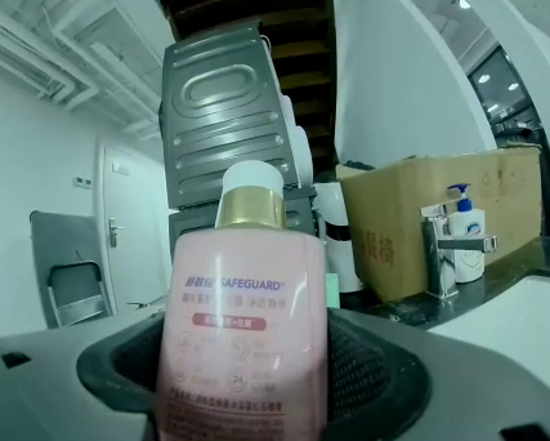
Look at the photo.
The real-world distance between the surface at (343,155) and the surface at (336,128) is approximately 31 centimeters.
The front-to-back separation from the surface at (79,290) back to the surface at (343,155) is 110 centimeters.
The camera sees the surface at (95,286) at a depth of 123 centimeters.
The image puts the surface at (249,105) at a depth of 64 centimeters.
